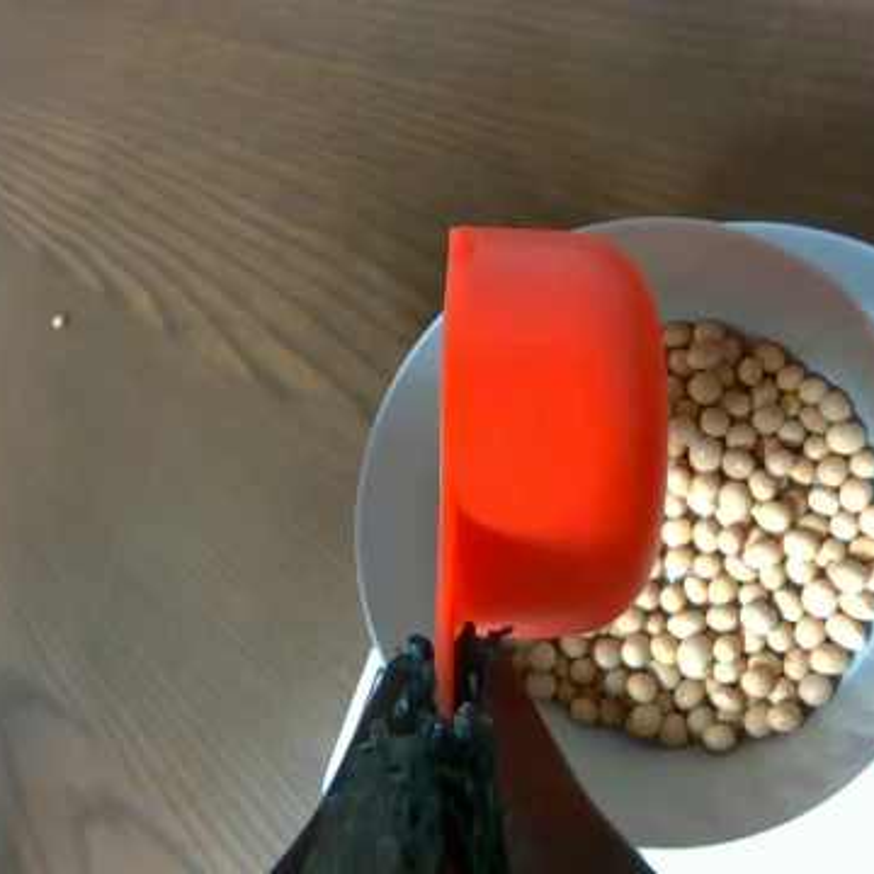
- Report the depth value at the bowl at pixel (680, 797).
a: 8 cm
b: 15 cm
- b: 15 cm
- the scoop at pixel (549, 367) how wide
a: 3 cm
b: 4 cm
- a: 3 cm
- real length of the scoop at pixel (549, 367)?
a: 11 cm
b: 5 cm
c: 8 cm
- b: 5 cm
